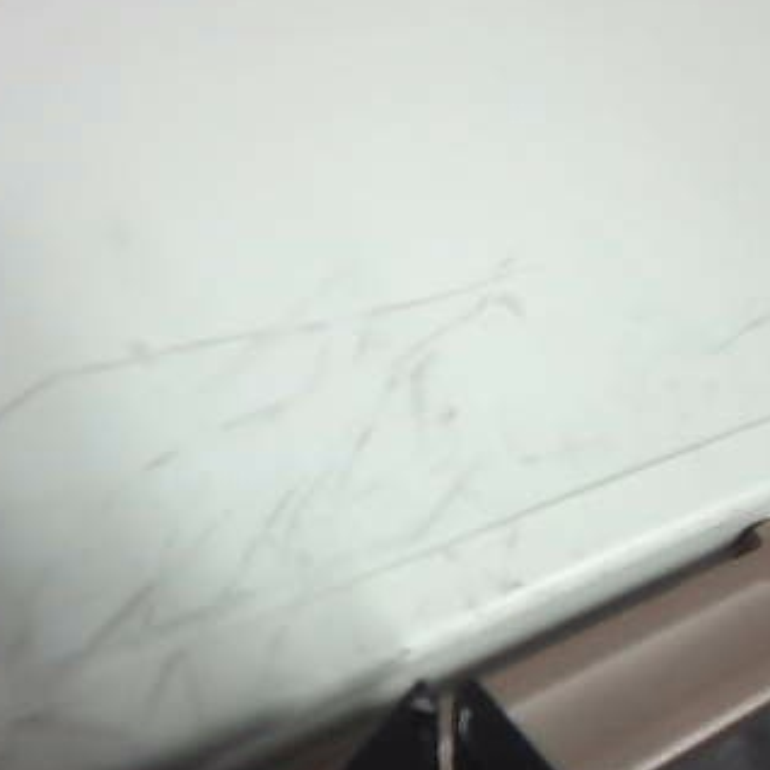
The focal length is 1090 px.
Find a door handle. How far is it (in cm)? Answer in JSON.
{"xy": [696, 655], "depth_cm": 17.4}
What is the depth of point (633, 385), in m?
0.189
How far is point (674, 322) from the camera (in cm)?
20.1
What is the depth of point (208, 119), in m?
0.196
